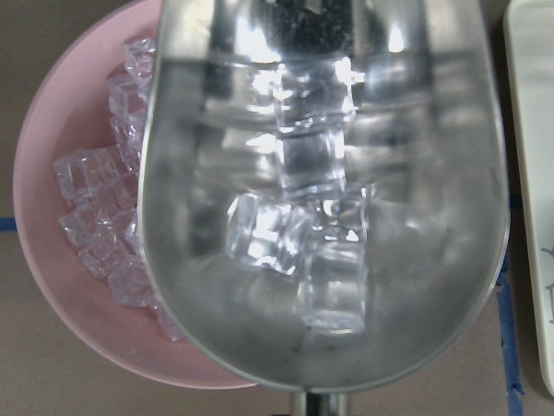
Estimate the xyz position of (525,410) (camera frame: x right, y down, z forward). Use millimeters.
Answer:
(170, 138, 287)

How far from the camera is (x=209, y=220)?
0.439ft

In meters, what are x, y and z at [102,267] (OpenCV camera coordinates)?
(-0.092, 0.032, 0.225)

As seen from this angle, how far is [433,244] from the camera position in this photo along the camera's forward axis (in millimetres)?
123

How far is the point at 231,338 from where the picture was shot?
0.372 feet

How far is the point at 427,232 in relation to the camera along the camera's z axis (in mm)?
125

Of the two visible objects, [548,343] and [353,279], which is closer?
[353,279]

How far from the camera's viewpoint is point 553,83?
0.30 meters

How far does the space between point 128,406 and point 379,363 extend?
0.770ft

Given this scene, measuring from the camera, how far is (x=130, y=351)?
19.8cm

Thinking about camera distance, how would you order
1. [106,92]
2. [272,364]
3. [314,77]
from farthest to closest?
1. [106,92]
2. [314,77]
3. [272,364]

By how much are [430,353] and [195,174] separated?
0.283 feet

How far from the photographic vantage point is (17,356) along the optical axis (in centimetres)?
28.8

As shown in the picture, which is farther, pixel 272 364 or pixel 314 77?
pixel 314 77

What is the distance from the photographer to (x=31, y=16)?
1.001 feet

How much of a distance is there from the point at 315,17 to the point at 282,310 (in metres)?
0.09

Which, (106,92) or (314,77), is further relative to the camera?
(106,92)

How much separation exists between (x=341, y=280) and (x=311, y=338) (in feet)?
0.06

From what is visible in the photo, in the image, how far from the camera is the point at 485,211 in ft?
0.39

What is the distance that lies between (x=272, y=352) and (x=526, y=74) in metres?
0.29

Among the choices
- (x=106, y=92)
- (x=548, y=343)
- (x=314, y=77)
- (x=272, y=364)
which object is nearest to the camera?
(x=272, y=364)

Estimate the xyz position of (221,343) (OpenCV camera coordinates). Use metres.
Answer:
(-0.015, 0.036, 0.113)

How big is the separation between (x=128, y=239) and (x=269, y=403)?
14.8 centimetres
